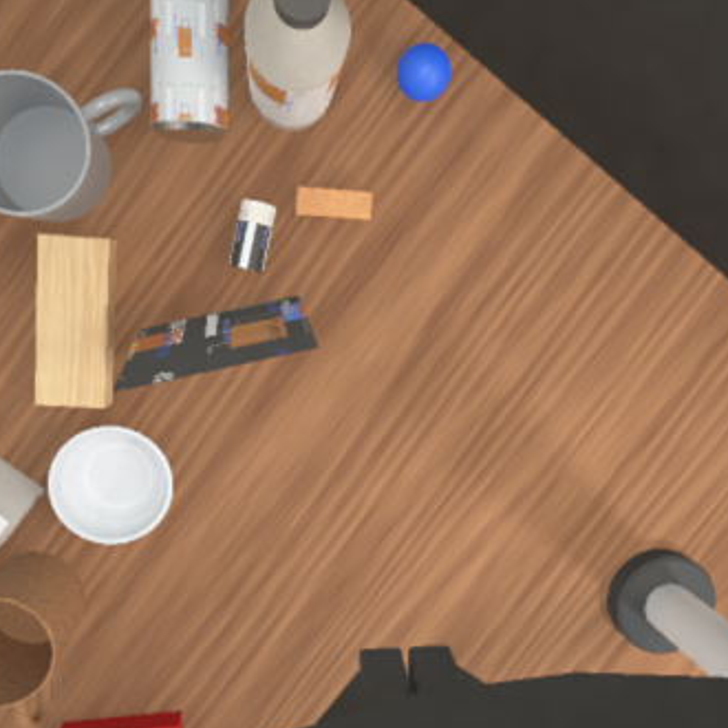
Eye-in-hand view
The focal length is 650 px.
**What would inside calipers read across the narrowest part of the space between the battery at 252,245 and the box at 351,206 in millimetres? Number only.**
15

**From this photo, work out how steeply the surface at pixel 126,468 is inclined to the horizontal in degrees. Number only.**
0

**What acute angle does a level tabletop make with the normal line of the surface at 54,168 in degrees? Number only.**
90

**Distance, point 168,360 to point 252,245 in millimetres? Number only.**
114

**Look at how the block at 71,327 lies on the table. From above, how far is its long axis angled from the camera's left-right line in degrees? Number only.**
86

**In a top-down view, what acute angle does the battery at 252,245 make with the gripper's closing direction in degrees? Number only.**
75

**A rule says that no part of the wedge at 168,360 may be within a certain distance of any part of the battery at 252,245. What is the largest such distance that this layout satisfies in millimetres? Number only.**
24

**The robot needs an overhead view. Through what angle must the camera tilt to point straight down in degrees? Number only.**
11

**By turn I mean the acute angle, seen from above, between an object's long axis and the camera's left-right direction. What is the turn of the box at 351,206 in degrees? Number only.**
4

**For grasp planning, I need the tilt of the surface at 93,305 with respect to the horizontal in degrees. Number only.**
1

